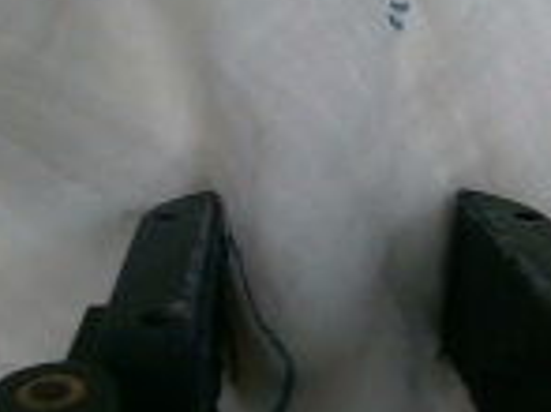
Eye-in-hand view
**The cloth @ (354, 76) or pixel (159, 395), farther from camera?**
The cloth @ (354, 76), it's more distant.

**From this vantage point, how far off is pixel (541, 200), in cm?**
About 9.5 cm.

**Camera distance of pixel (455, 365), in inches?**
Roughly 3.7 in from the viewpoint.

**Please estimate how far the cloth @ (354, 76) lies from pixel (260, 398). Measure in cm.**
That's roughly 3.9 cm.

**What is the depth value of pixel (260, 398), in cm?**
Pixel (260, 398) sits about 9.7 cm away.

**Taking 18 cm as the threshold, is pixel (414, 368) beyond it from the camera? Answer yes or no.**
no

